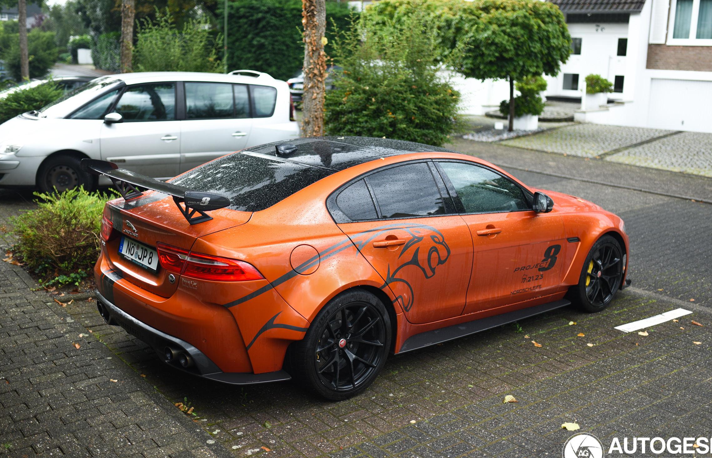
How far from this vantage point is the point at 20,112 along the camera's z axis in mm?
11706

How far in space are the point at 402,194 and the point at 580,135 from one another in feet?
57.9

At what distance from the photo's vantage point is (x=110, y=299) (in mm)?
4738

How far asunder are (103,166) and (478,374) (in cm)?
320

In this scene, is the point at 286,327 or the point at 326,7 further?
the point at 326,7

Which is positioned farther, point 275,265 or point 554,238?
point 554,238

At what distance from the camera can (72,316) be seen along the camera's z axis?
5.77m

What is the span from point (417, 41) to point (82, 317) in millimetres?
6979

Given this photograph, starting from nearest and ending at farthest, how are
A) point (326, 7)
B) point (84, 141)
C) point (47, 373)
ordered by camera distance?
1. point (47, 373)
2. point (84, 141)
3. point (326, 7)

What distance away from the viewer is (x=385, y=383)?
4.87m

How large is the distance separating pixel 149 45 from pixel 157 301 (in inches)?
443

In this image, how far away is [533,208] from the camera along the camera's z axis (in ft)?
18.7

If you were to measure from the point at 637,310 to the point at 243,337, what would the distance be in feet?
14.1

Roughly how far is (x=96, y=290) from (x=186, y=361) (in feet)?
4.13

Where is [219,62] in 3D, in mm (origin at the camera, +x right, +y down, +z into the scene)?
(-3151, -3860, 15633)

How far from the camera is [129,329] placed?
450cm

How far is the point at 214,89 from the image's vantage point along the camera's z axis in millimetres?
10535

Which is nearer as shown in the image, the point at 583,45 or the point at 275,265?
the point at 275,265

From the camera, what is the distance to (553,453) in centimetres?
395

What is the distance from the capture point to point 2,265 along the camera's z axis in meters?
6.95

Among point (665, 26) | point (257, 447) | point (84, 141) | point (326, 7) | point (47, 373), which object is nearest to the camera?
point (257, 447)

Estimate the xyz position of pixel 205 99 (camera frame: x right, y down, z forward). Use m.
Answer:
(-2.33, -2.00, 10.43)

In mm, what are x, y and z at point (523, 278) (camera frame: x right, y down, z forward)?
(1416, 421, 5657)
